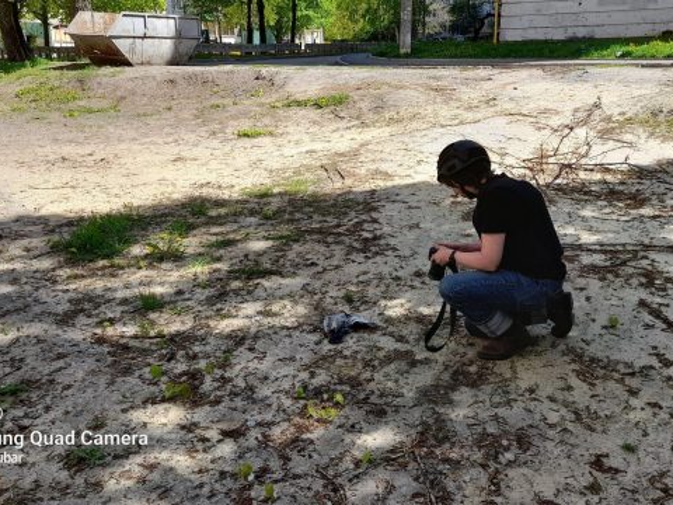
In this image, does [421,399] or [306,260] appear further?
[306,260]

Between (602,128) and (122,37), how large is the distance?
14266mm

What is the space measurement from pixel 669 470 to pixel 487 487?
3.03 ft

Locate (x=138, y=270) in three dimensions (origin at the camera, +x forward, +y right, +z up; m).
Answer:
(5.41, -1.81, -0.16)

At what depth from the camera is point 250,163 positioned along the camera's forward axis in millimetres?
9121

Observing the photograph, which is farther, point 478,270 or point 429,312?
point 429,312

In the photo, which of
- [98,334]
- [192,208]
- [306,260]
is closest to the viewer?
[98,334]

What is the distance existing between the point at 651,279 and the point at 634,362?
4.38 feet

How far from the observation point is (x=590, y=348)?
3.89m

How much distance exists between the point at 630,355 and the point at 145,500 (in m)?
3.04

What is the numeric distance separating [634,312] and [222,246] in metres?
3.75

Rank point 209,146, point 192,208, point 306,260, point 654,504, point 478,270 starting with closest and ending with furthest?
1. point 654,504
2. point 478,270
3. point 306,260
4. point 192,208
5. point 209,146

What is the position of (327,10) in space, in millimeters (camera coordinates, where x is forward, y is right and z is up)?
(70438, -1072, 29102)

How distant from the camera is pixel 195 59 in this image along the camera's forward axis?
3246 centimetres

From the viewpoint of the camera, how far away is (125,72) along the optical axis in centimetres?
1678

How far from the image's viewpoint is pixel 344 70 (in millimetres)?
14946

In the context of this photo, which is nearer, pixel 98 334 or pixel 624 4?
pixel 98 334

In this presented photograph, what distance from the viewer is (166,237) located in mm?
6120

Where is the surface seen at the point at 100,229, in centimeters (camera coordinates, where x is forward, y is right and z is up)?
(618, -246, 24)

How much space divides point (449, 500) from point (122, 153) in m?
8.96

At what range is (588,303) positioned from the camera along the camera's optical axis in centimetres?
446

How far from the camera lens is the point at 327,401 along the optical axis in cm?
352

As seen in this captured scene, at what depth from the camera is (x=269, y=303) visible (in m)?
4.72
